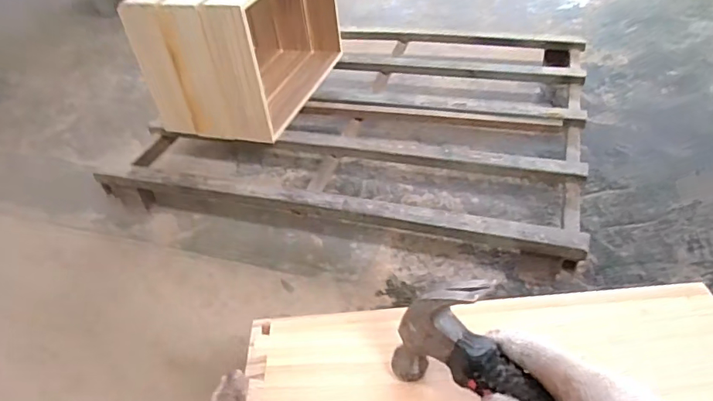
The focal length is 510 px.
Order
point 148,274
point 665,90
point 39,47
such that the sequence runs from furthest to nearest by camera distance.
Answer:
point 39,47, point 665,90, point 148,274

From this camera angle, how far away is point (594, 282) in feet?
3.527

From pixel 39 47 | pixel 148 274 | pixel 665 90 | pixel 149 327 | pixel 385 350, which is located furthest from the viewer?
pixel 39 47

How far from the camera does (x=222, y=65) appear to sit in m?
1.200

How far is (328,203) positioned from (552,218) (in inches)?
21.08

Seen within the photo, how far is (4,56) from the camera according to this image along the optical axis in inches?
79.89

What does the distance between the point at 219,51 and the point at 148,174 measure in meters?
0.350

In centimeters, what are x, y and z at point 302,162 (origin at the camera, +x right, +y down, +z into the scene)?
(-15.2, -10.6, 143.0)

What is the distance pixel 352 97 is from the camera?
1408 mm

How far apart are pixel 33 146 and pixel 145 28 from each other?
2.435 ft

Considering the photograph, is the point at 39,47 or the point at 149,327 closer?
the point at 149,327

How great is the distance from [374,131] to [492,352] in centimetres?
126.1

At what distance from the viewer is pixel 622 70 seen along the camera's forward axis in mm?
1666

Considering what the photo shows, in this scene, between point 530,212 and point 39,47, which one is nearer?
point 530,212

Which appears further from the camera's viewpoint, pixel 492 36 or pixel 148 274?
pixel 492 36

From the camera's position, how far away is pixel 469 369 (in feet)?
0.970

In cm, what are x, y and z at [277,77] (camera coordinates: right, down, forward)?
(-22.8, -35.5, 145.7)

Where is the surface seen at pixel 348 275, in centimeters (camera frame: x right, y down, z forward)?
(-1.8, 16.5, 112.1)

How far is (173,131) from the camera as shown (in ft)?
4.610

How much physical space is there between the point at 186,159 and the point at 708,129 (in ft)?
4.877

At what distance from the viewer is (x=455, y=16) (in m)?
2.130

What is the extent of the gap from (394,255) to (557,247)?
1.183 feet

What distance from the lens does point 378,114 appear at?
1.492 metres
